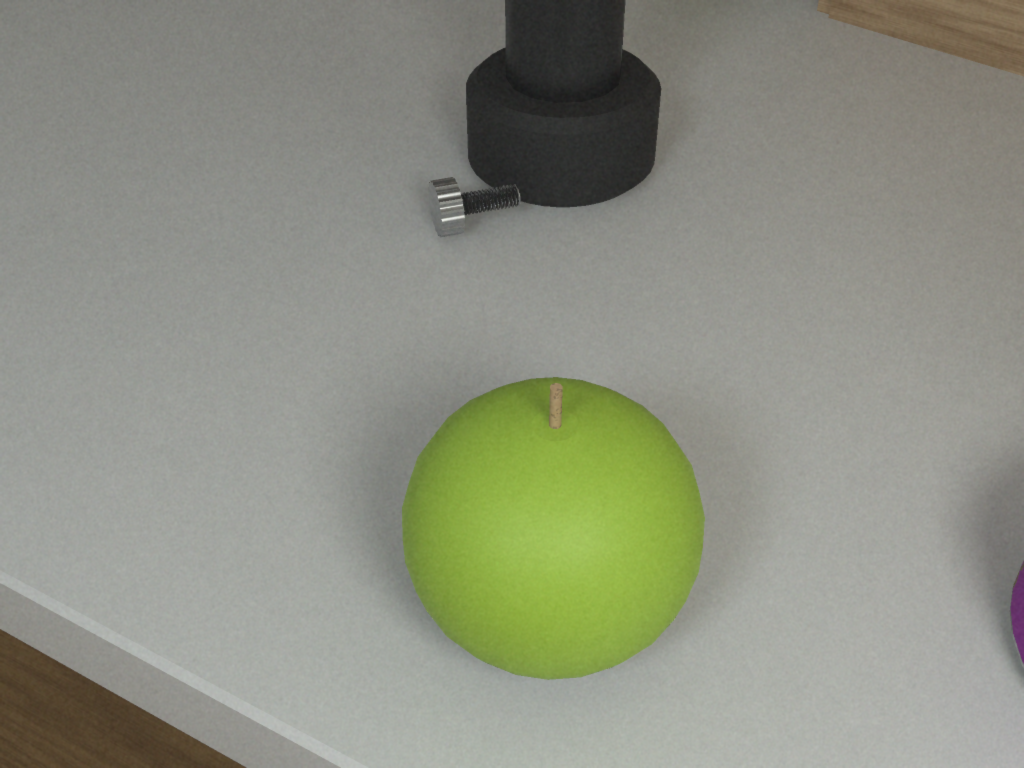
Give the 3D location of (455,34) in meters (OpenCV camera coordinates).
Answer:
(-0.025, -0.156, 0.507)

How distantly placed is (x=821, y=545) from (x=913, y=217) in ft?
0.526

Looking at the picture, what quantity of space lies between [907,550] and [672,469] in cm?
8.6

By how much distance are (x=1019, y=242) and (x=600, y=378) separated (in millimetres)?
161

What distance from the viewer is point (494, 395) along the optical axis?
24.3 cm

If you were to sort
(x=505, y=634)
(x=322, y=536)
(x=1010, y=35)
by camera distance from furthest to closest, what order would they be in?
(x=1010, y=35) > (x=322, y=536) > (x=505, y=634)

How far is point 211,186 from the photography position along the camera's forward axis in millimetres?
412

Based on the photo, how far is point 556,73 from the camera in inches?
14.89

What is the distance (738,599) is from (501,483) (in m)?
0.082

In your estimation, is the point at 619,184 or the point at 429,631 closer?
the point at 429,631

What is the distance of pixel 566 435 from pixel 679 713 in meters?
0.071

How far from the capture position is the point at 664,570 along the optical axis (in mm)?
225

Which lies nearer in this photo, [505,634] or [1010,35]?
[505,634]

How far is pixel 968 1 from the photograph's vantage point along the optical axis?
0.473m

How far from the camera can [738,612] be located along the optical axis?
26.9cm

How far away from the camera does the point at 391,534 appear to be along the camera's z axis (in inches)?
11.33

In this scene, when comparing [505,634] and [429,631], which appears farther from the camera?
[429,631]

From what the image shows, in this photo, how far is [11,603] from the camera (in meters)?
0.284

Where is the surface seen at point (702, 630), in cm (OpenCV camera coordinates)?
(4.5, 5.8, 26.5)

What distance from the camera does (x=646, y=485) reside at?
22.5 centimetres

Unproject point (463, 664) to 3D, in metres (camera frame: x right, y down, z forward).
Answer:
(-0.011, 0.064, 0.259)

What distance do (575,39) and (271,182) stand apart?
12.3 centimetres

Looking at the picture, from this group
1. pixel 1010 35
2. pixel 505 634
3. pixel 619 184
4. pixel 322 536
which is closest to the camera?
pixel 505 634
